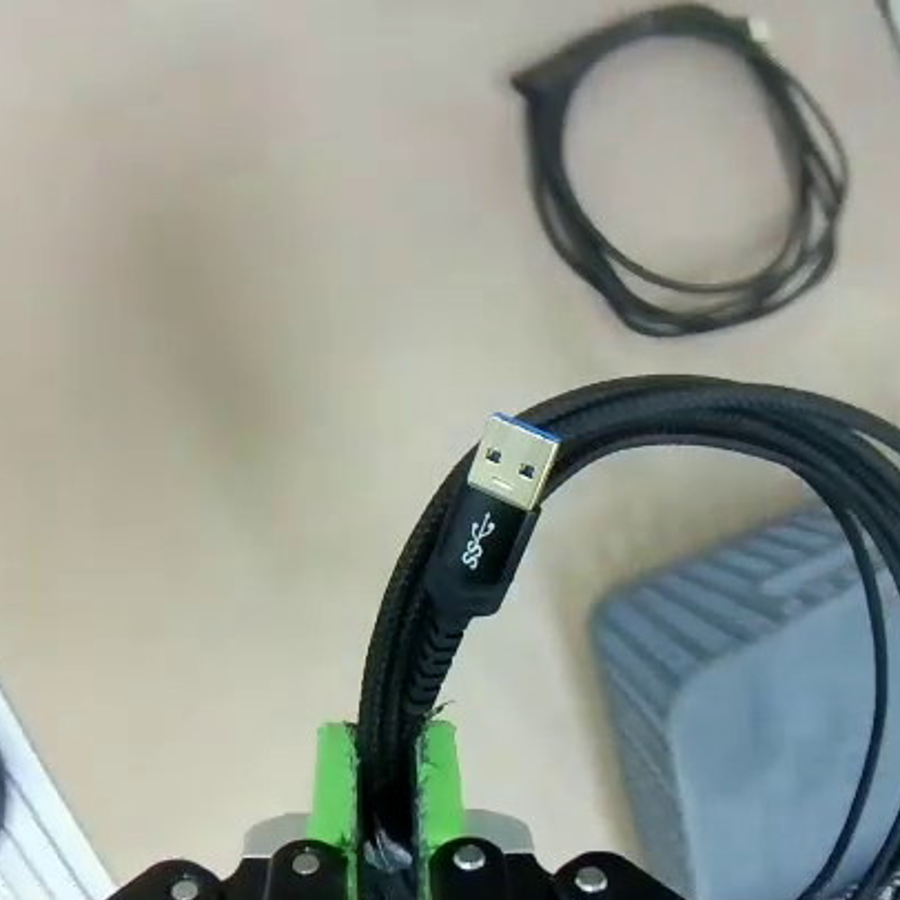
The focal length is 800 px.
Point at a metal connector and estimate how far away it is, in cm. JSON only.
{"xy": [517, 453], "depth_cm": 12.5}
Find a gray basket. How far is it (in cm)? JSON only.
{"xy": [763, 819], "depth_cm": 42.7}
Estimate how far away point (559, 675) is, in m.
0.396
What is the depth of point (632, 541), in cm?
38.4
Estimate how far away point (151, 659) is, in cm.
37.6
